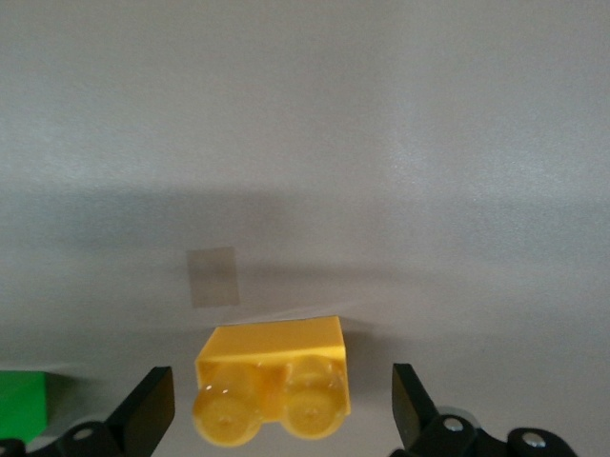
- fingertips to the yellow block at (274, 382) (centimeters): 0.8
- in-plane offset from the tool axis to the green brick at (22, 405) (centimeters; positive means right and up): -12.5, -2.1
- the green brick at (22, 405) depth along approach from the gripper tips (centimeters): 0.8
